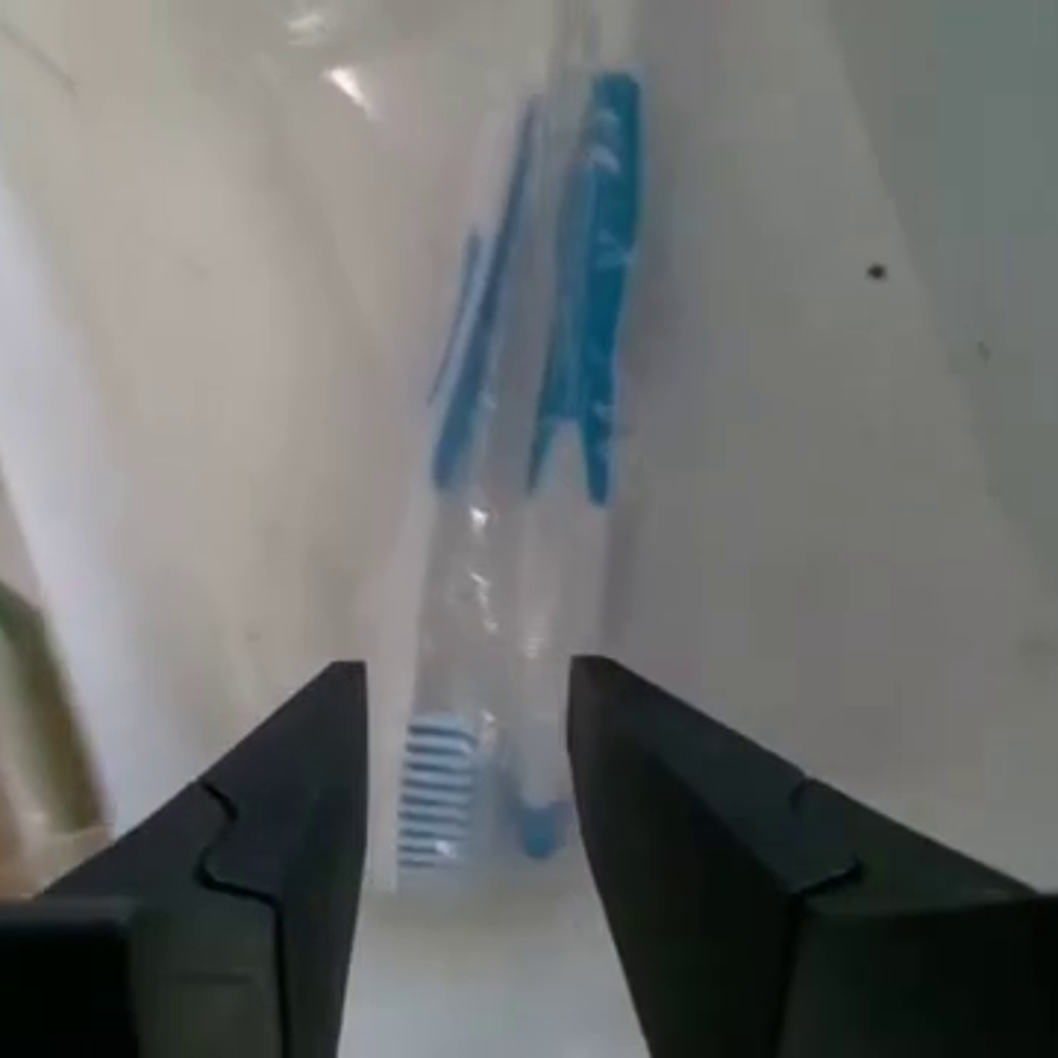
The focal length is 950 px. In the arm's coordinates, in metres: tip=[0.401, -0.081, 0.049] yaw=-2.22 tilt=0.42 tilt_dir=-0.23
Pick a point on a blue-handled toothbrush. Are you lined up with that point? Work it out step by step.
Blue-handled toothbrush: pixel (536, 559)
Spot straight below the gripper: (507, 651)
Error right in the picture ≈ 0.004 m
Error up in the picture ≈ 0.014 m
Picture right, in the arm's axes = (cos(yaw), sin(yaw)) = (cos(-2.22), sin(-2.22)) = (-0.605, -0.797)
Picture up, in the arm's axes = (-sin(yaw), cos(yaw)) = (0.797, -0.605)
Move = error right · picture right + error up · picture up = 0.004 · (-0.605, -0.797) + 0.014 · (0.797, -0.605) = (0.009, -0.012) m
Goal = tip + move = (0.401, -0.081) + (0.009, -0.012) = (0.410, -0.093) m
Length of the move = √(0.009² + (-0.012)²) = 0.015 m
Lined up (within 0.02 m)? 0.015 < 0.02, so yes
